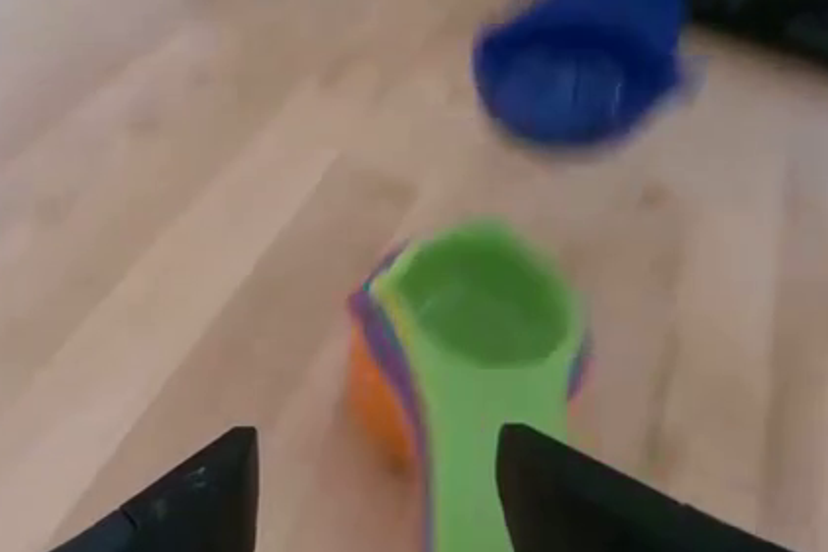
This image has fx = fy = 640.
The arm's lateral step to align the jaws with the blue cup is 0.061 meters to the right.
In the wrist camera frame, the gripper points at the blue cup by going up.
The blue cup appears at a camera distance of 0.177 meters.
